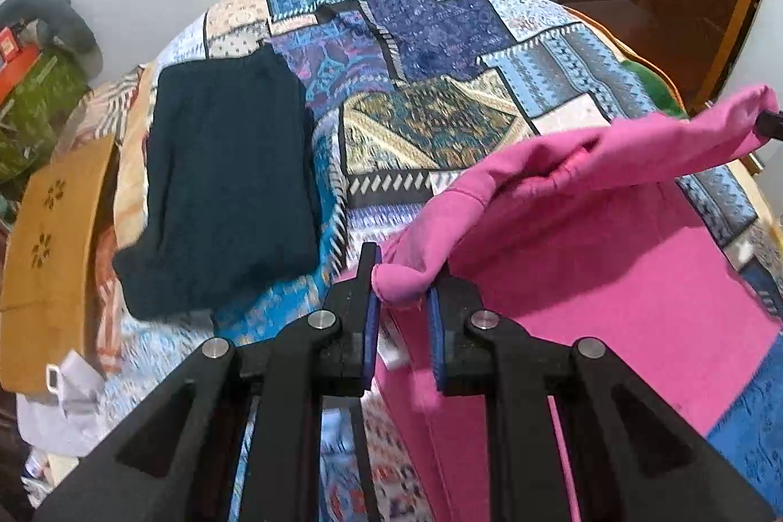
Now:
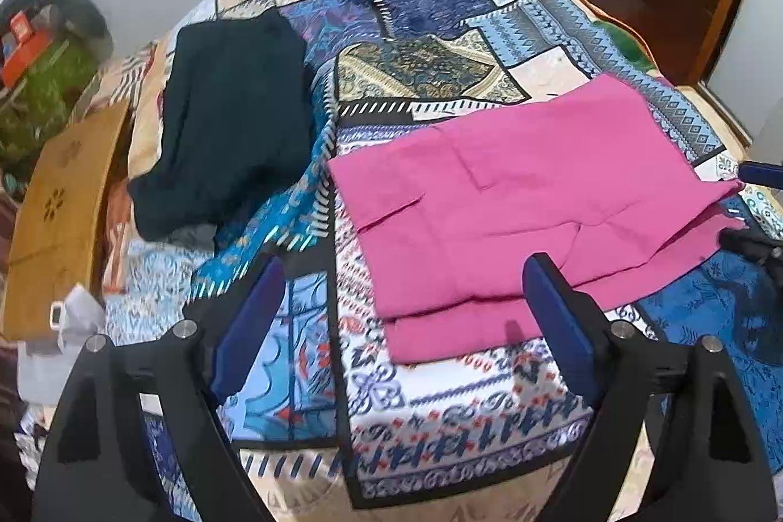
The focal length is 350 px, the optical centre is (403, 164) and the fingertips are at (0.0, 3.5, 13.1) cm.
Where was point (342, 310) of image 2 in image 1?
[373, 456]
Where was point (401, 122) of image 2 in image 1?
[419, 200]
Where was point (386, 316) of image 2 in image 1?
[421, 466]
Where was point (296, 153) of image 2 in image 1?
[301, 255]
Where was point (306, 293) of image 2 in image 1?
[331, 433]
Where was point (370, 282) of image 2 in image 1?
[401, 423]
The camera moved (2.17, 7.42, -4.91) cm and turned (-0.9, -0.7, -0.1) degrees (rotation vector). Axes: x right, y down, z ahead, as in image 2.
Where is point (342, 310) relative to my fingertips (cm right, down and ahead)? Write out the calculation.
Same point in image 1: (373, 456)
Lens distortion: too large to triangulate
Estimated depth ≈ 19.8 cm
Right of the camera ≈ -3.7 cm
Down from the camera ≈ 8.9 cm
From the fingertips = (right, down, depth) - fingertips = (-3.7, 8.9, 19.8) - (0.0, 3.5, 13.1) = (-3.7, 5.4, 6.7) cm
Would closing now pinch that exact spot? no
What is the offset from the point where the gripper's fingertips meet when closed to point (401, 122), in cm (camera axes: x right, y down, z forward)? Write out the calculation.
Same point in image 1: (419, 200)
Lens distortion: small
Without the rotation = (419, 200) rotated by (0.9, 0.7, 0.1) degrees = (423, 195)
Shift in y = 195 - 122 = 73 px
Pixels from centre = 195 - 164 = 31 px
Depth = (focal length * move down - pixels from centre * move ahead) / shift = (350 * 7.42 - 31 * (-4.91)) / 73 = (2597 - (-152.21)) / 73 = 2749.21 / 73 = 37.7 cm
Right of the camera = (x - centre x) * depth / focal length = (401 - 403) * 37.7 / 350 = -0.2 cm
Down from the camera = (y - centre y) * depth / focal length = (122 - 164) * 37.7 / 350 = -4.5 cm
From the fingertips = (right, down, depth) - fingertips = (-0.2, -4.5, 37.7) - (0.0, 3.5, 13.1) = (-0.2, -8.0, 24.6) cm
Would closing now pinch that exact spot? no
